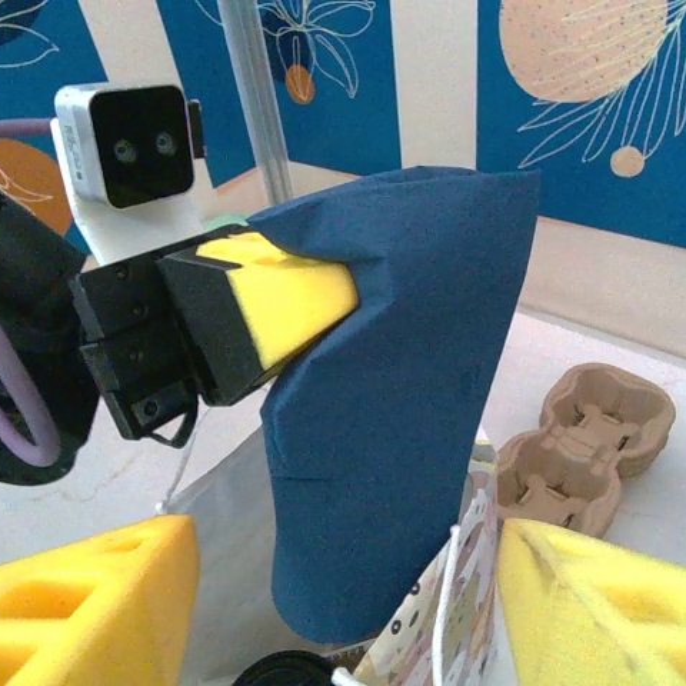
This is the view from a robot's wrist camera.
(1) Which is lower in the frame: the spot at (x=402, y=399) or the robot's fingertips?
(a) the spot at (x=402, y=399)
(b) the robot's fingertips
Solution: (b) the robot's fingertips
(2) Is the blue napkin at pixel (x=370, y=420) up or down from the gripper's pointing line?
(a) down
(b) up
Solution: (a) down
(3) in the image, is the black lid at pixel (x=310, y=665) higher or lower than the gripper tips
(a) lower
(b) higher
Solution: (a) lower
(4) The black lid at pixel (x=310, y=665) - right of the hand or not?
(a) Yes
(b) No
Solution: (b) No
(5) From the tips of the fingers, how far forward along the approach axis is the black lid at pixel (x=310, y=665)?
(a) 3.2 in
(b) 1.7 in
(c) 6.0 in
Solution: (c) 6.0 in
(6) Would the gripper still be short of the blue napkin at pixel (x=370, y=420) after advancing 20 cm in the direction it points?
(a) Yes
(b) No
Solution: (b) No
